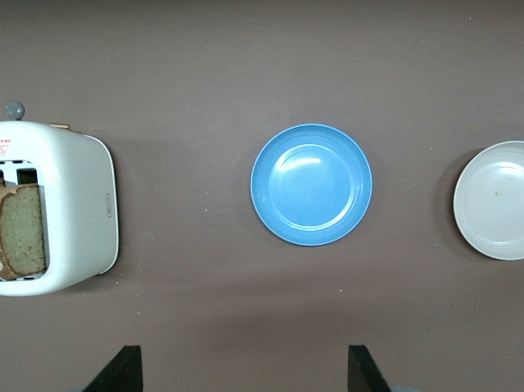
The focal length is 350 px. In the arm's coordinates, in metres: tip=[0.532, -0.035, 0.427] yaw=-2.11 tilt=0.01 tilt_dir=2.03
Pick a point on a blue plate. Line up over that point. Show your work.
Blue plate: pixel (312, 173)
Going straight down, the gripper lands at: (264, 231)
Error right in the picture: about 0.083 m
Error up in the picture: about 0.097 m
Picture right, in the arm's axes = (cos(yaw), sin(yaw)) = (cos(-2.11), sin(-2.11)) = (-0.513, -0.858)
Picture up, in the arm's axes = (-sin(yaw), cos(yaw)) = (0.858, -0.513)
Move = error right * picture right + error up * picture up = 0.083 * (-0.513, -0.858) + 0.097 * (0.858, -0.513) = (0.041, -0.121) m
Goal = tip + move = (0.532, -0.035) + (0.041, -0.121) = (0.573, -0.156) m
Distance to move = sqrt(0.041^2 + (-0.121)^2) = 0.128 m
Lined up to begin with (within 0.02 m)? 0.128 >= 0.02, so no
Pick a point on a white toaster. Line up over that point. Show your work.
White toaster: pixel (69, 164)
Going straight down, the gripper lands at: (264, 231)
Error right in the picture: about -0.247 m
Error up in the picture: about 0.111 m
Picture right, in the arm's axes = (cos(yaw), sin(yaw)) = (cos(-2.11), sin(-2.11)) = (-0.513, -0.858)
Picture up, in the arm's axes = (-sin(yaw), cos(yaw)) = (0.858, -0.513)
Move = error right * picture right + error up * picture up = -0.247 * (-0.513, -0.858) + 0.111 * (0.858, -0.513) = (0.222, 0.155) m
Goal = tip + move = (0.532, -0.035) + (0.222, 0.155) = (0.754, 0.120) m
Distance to move = sqrt(0.222^2 + 0.155^2) = 0.271 m
Lined up to begin with (within 0.02 m)? 0.271 >= 0.02, so no
